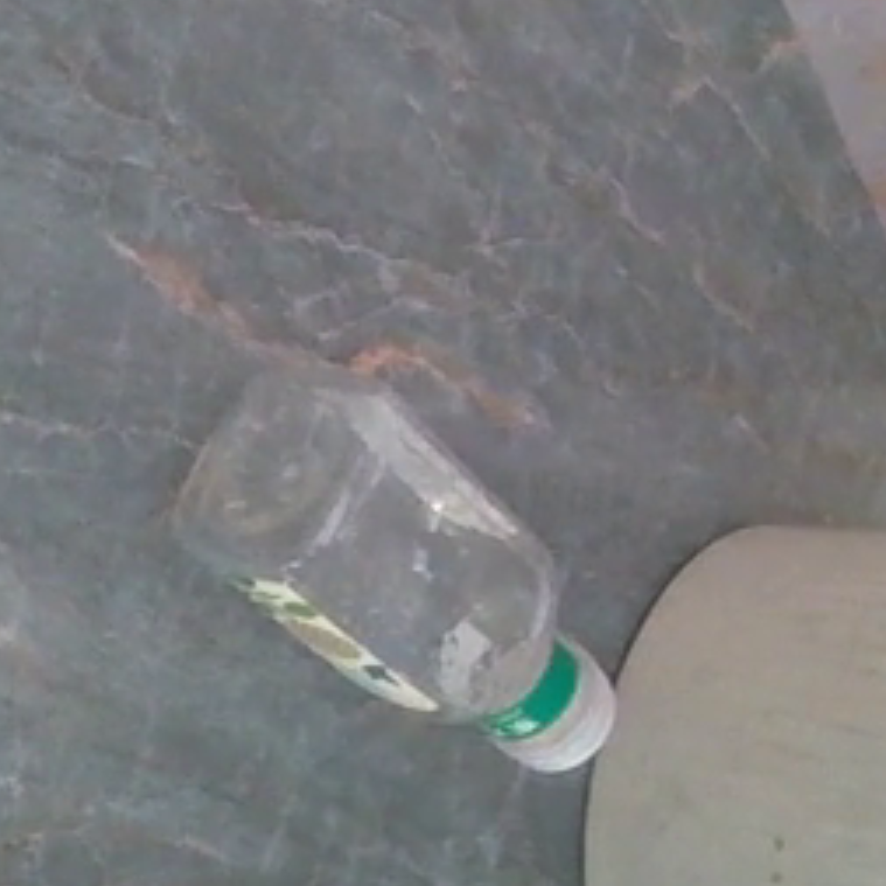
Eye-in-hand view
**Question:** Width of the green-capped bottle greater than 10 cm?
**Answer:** No

